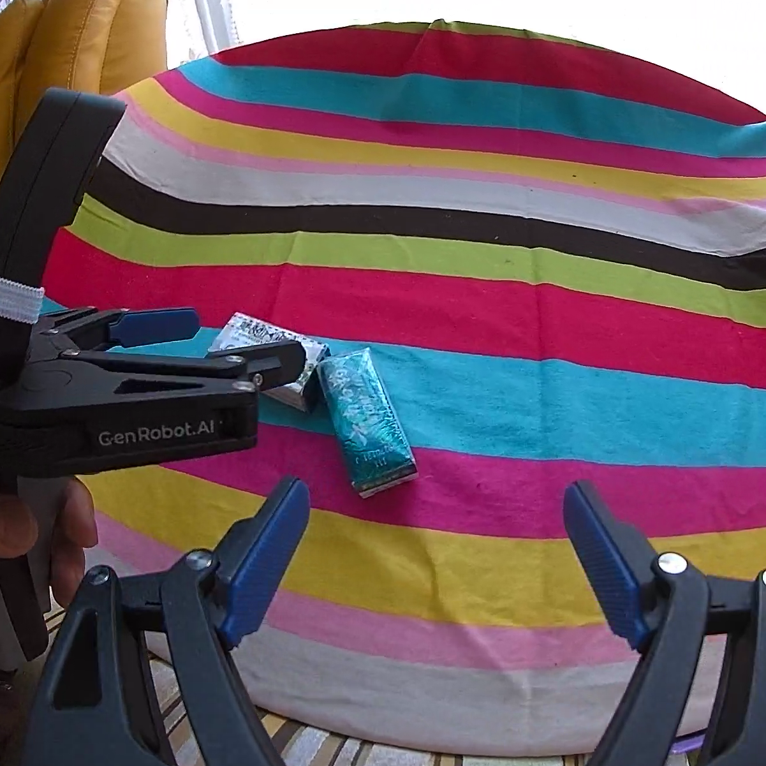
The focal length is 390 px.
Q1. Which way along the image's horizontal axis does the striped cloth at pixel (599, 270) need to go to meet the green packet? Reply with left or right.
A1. left

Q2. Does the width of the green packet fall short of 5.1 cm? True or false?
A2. true

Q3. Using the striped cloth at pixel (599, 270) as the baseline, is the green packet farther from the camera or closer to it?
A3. closer

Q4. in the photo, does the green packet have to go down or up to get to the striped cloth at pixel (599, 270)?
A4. up

